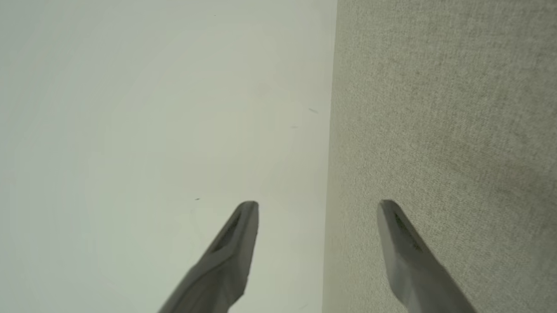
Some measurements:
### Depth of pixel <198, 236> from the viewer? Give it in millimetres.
Roughly 719mm from the viewpoint.

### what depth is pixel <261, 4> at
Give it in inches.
Close to 20in.

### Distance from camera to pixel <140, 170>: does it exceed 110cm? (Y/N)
N

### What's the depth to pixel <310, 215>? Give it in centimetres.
About 70cm from the camera.

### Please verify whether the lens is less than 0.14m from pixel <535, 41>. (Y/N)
Y

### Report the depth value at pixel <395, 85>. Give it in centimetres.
Its depth is about 19cm.

